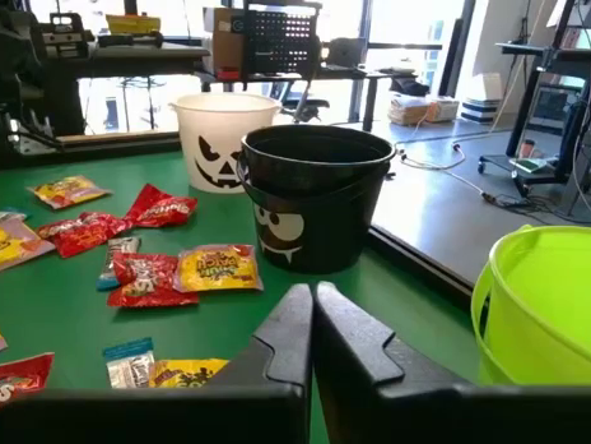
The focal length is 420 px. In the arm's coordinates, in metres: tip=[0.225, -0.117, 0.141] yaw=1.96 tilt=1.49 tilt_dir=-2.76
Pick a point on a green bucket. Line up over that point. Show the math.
Green bucket: pixel (576, 319)
Going straight down, the gripper lands: below the image
Gap right in the image ≈ 0.186 m
Gap up in the image ≈ 0.122 m
Image right, in the arm's axes = (cos(yaw), sin(yaw)) = (cos(1.96), sin(1.96)) = (-0.379, 0.925)
Image up, in the arm's axes = (-sin(yaw), cos(yaw)) = (-0.925, -0.379)
Move = gap right · image right + gap up · image up = 0.186 · (-0.379, 0.925) + 0.122 · (-0.925, -0.379) = (-0.183, 0.126) m
Target = tip + move = (0.225, -0.117) + (-0.183, 0.126) = (0.042, 0.009) m
Distance to move = √((-0.183)² + 0.126²) = 0.222 m
Lined up to begin with (within 0.02 m)? 0.222 ≥ 0.02, so no
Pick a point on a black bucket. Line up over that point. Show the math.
Black bucket: pixel (315, 163)
Going straight down, the gripper lands: below the image
Gap right in the image ≈ 0.023 m
Gap up in the image ≈ 0.247 m
Image right, in the arm's axes = (cos(yaw), sin(yaw)) = (cos(1.96), sin(1.96)) = (-0.379, 0.925)
Image up, in the arm's axes = (-sin(yaw), cos(yaw)) = (-0.925, -0.379)
Move = gap right · image right + gap up · image up = 0.023 · (-0.379, 0.925) + 0.247 · (-0.925, -0.379) = (-0.237, -0.072) m
Target = tip + move = (0.225, -0.117) + (-0.237, -0.072) = (-0.012, -0.189) m
Distance to move = √((-0.237)² + (-0.072)²) = 0.248 m
Lined up to begin with (within 0.02 m)? 0.248 ≥ 0.02, so no
